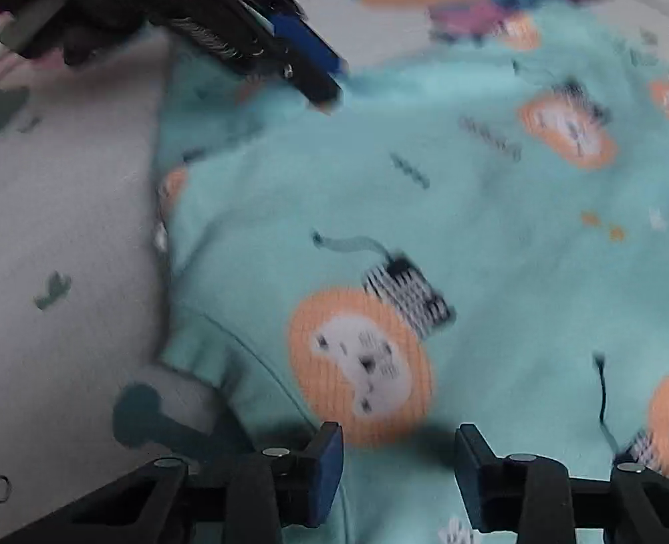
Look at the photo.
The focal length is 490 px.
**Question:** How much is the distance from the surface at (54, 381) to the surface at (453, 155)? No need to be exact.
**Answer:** about 23 centimetres

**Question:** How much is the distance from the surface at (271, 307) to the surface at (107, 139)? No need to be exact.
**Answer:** about 22 centimetres

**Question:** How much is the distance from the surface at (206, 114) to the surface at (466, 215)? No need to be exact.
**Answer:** about 18 centimetres

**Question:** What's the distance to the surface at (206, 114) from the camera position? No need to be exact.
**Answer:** about 30 centimetres

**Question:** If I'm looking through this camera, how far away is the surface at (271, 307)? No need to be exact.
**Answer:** about 20 centimetres

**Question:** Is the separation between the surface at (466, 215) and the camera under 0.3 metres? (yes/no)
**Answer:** yes

